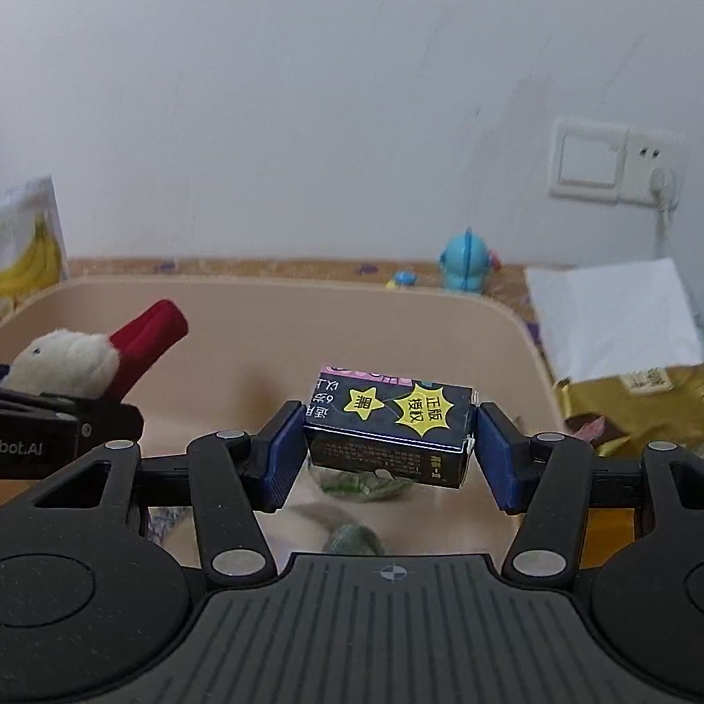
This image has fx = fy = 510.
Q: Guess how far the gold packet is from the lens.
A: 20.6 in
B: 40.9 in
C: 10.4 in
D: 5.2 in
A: C: 10.4 in
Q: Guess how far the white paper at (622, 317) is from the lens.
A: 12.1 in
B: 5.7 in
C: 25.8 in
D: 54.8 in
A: A: 12.1 in
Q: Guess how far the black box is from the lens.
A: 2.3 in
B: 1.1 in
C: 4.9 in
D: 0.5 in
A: C: 4.9 in
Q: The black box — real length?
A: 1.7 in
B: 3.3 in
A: A: 1.7 in
